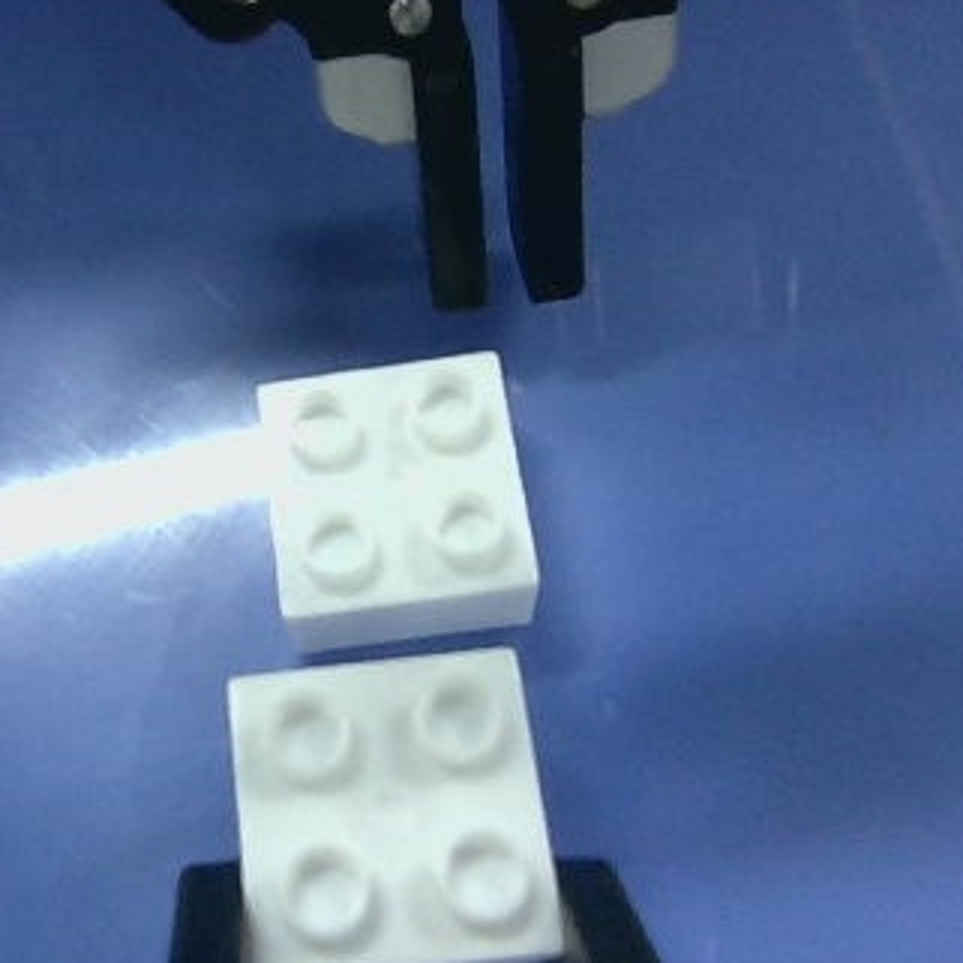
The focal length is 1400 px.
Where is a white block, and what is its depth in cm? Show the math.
Location: (397, 859)
Endpoints: (240, 838), (541, 801)
Apparent size = √((541 − 240)² + (838 − 801)²) = 303 px
True size ≈ 3.1 cm
Distance = focal length × true size / apparent size = 1400 × 3.1 / 303 = 14.3 cm
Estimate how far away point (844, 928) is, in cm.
16.7
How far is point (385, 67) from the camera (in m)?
0.161
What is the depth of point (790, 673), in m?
0.179
